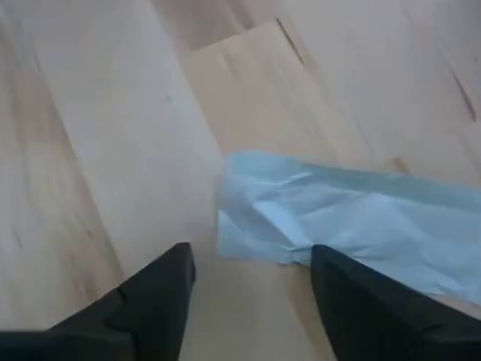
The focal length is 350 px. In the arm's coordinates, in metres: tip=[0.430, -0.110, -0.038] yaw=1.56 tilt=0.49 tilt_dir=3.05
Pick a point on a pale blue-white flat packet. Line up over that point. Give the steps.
Pale blue-white flat packet: at (375, 230)
Spot straight below the gripper: (253, 258)
Offset right in the picture: about 0.033 m
Offset up in the picture: about 0.008 m
Picture right, in the arm's axes = (cos(yaw), sin(yaw)) = (cos(1.56), sin(1.56)) = (0.011, 1.000)
Picture up, in the arm's axes = (-sin(yaw), cos(yaw)) = (-1.000, 0.011)
Move = offset right * picture right + offset up * picture up = 0.033 * (0.011, 1.000) + 0.008 * (-1.000, 0.011) = (-0.008, 0.033) m
Goal = tip + move = (0.430, -0.110) + (-0.008, 0.033) = (0.422, -0.077) m
Distance to move = sqrt((-0.008)^2 + 0.033^2) = 0.034 m
Lined up already (within 0.02 m)? 0.034 >= 0.02, so no
